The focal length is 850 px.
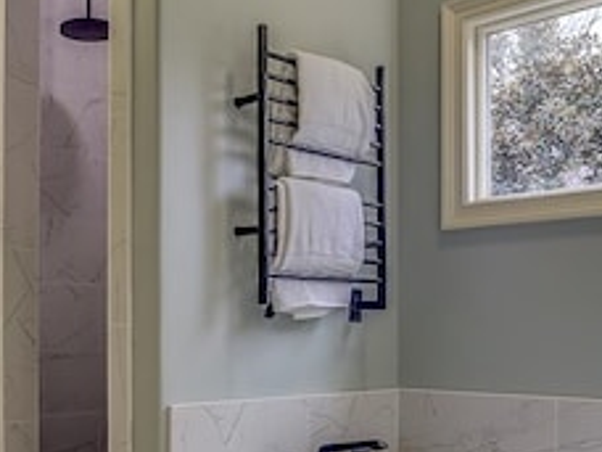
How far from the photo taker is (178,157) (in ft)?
7.78

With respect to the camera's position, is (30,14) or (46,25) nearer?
(30,14)

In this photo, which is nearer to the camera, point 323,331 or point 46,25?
point 323,331

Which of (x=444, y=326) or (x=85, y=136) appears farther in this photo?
(x=85, y=136)

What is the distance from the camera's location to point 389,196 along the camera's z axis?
311 cm

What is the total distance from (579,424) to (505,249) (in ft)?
1.96

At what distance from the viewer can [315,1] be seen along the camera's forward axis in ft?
9.40

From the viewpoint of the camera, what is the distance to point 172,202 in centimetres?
235

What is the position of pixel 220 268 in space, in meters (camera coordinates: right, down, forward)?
(-0.24, 0.13, 2.47)

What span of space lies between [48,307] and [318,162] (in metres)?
1.61

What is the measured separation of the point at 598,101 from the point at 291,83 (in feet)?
3.16

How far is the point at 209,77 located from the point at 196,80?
0.05 m

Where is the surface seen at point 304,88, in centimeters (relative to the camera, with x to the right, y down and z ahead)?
(0, -41, 265)

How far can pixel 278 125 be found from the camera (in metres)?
2.64

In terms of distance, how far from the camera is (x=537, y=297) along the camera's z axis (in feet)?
9.16

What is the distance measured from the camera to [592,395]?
2653 mm

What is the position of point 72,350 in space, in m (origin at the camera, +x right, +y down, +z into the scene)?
(-1.05, 0.57, 3.76)

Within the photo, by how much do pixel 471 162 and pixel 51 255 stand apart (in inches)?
73.3

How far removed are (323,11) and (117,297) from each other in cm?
119

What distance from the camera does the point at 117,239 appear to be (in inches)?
94.4

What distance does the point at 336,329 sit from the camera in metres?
2.84
